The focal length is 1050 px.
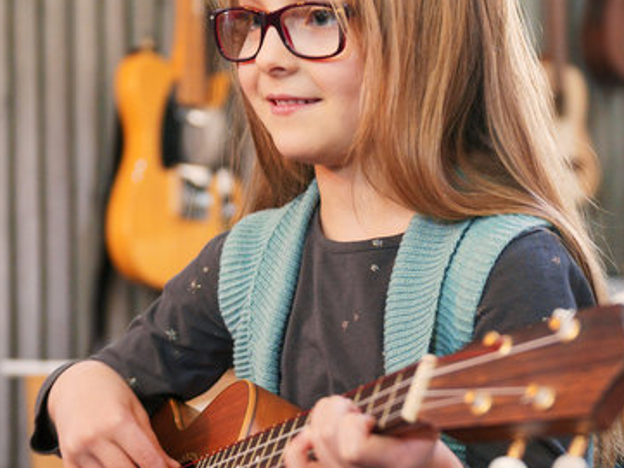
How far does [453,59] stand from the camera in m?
0.88

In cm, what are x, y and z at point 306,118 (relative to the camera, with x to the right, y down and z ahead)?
(0, -10, 89)

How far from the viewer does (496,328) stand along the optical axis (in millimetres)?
775

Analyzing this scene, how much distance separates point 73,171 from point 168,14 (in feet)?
1.73

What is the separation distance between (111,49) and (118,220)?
0.50 metres

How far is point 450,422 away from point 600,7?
3126mm

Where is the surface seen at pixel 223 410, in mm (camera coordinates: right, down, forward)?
(-77, 154, 908)

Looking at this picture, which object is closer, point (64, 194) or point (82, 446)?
point (82, 446)

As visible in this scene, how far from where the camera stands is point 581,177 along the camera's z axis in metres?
3.24

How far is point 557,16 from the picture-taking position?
11.0ft

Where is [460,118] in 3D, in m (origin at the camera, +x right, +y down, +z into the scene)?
(0.13, -0.10, 0.91)

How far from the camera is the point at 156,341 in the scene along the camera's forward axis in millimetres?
1059

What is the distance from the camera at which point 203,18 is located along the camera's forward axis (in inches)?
102

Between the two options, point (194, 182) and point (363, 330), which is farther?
point (194, 182)

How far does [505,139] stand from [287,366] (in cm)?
28

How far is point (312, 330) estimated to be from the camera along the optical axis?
936 mm

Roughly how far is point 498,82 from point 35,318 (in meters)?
1.92

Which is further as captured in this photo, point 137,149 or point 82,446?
point 137,149

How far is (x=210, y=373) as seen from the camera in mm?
1076

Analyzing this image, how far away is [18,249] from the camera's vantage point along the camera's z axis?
2588 mm

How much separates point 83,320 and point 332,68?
1916 mm
